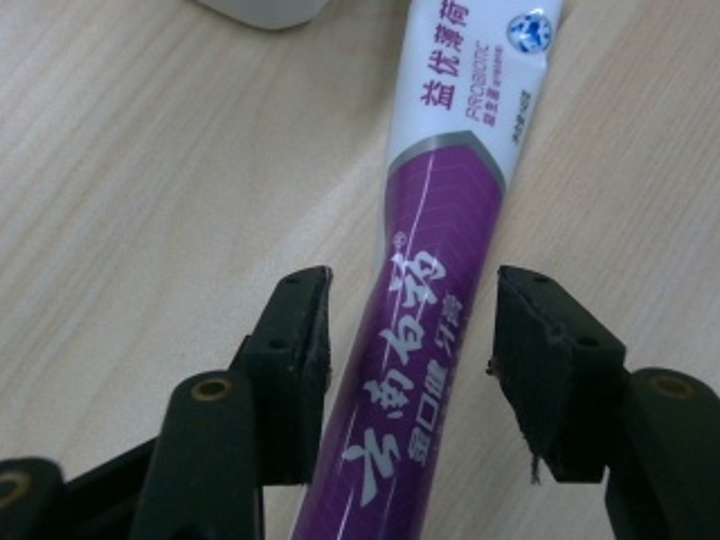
depth to the spot at (282, 381) (m) ... 0.071
direct distance the spot at (115, 349)–the spot at (212, 95) (m) ... 0.081
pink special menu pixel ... Not in view.
pixel of the toothpaste tube ... (428, 327)
